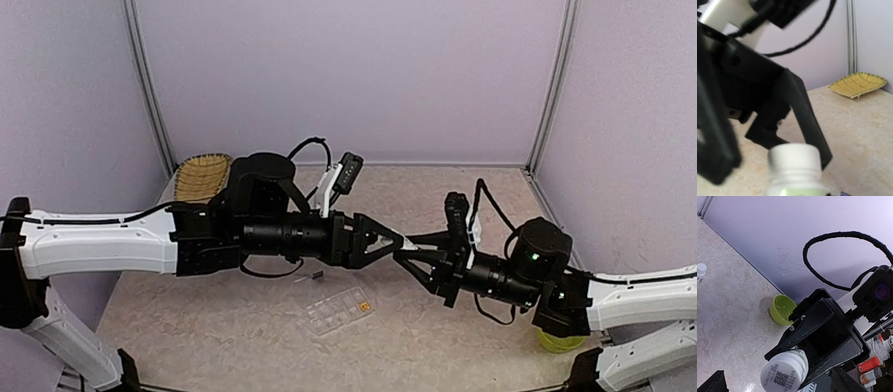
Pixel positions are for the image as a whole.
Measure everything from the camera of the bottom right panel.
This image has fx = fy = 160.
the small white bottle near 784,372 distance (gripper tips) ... 0.5 in.
